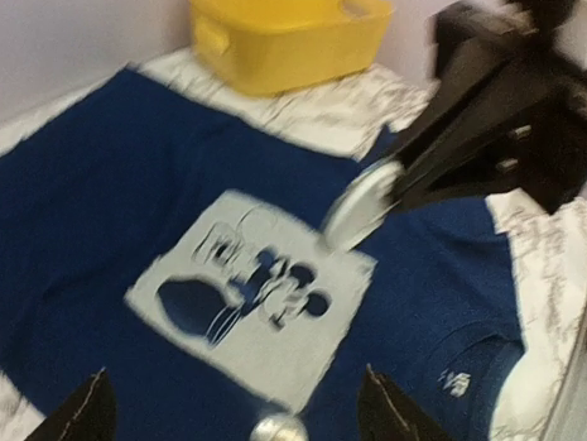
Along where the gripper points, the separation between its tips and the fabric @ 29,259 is 246 mm.
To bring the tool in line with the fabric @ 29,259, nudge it left.
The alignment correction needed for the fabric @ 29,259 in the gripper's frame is 199 mm to the left and 143 mm down.
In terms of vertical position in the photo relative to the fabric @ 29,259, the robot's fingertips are further down.
